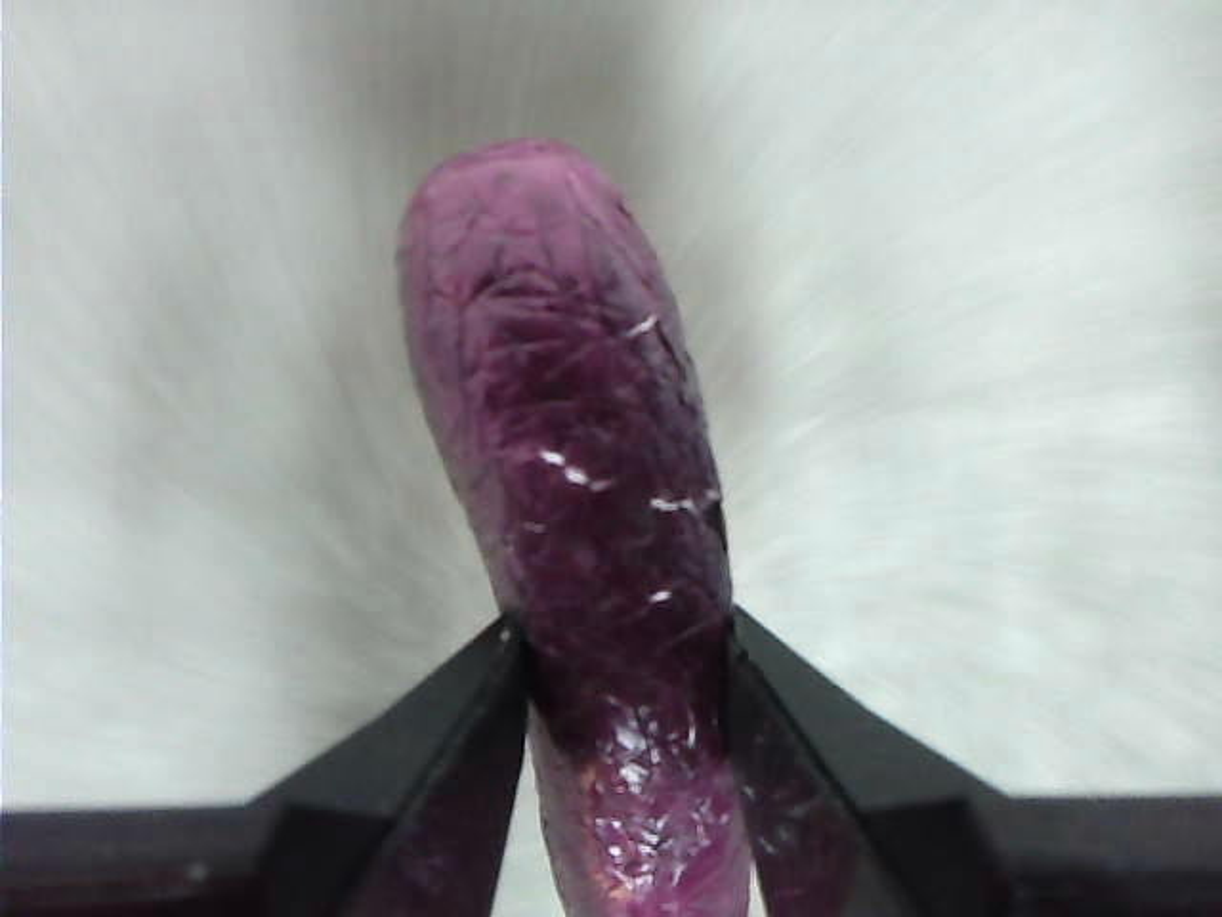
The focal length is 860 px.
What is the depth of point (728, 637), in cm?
11.9
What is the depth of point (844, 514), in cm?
23.9
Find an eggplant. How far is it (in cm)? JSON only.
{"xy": [554, 371], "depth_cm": 10.6}
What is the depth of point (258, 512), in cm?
21.0
